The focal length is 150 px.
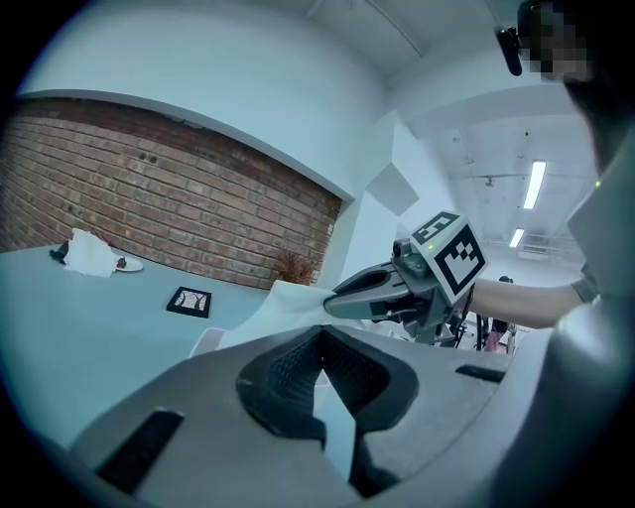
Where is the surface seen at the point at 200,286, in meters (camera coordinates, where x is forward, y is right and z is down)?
(0.493, -0.462, 0.131)

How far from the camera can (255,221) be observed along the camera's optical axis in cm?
72.1

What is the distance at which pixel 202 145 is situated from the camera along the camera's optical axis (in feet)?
1.721

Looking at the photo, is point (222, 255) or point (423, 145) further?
point (423, 145)

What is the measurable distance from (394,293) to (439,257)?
56 mm

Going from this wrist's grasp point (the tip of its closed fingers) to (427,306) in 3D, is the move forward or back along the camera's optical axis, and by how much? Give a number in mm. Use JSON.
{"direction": "forward", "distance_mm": 30}

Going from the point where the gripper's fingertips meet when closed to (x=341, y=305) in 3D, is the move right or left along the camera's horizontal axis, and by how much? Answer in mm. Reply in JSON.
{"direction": "right", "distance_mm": 19}

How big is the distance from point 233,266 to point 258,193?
0.388 m

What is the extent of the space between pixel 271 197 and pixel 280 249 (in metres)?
0.282

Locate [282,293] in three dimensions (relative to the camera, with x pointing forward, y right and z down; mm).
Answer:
(169, -43, 47)

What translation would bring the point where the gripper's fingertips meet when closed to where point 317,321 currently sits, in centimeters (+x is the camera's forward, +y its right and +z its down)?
(7.8, -1.0, 3.8)

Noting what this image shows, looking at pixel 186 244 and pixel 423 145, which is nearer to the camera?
pixel 186 244

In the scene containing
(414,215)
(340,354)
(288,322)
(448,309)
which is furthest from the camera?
(414,215)

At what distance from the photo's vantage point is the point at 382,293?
0.497 ft

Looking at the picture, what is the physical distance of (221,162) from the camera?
59.1 centimetres

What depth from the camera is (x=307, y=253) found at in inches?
35.35

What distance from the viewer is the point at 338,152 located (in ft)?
2.562

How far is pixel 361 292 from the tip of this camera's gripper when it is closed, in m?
0.074

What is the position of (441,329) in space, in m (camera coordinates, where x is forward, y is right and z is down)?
(0.152, 0.160, 0.101)

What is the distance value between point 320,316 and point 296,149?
75.8 cm

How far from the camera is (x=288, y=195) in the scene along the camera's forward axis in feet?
2.609

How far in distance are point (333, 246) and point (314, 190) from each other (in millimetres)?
366

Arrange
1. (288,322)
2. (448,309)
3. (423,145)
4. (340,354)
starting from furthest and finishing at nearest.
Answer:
(423,145)
(288,322)
(448,309)
(340,354)

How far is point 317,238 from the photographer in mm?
928

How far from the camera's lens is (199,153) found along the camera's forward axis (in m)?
0.527

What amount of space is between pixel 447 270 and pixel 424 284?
1.05 inches

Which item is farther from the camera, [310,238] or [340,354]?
[310,238]
